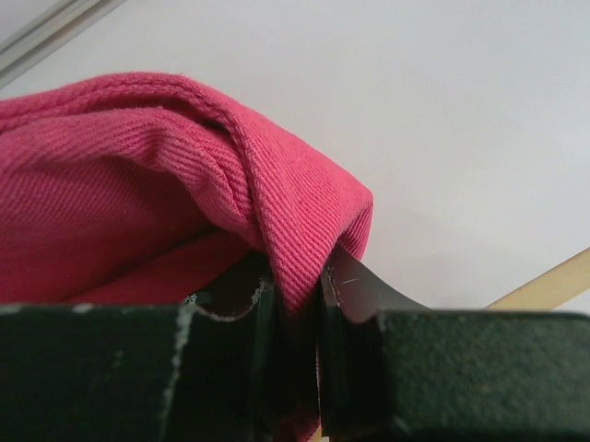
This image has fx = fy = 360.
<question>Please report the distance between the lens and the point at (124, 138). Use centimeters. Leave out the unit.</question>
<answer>9</answer>
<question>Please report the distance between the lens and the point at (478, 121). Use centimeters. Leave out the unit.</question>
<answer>39</answer>
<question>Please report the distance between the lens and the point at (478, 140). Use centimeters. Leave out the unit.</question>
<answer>38</answer>
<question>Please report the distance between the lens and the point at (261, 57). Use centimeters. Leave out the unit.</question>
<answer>45</answer>
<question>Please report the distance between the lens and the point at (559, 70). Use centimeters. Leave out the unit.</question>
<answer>38</answer>
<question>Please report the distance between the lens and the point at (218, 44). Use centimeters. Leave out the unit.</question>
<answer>47</answer>
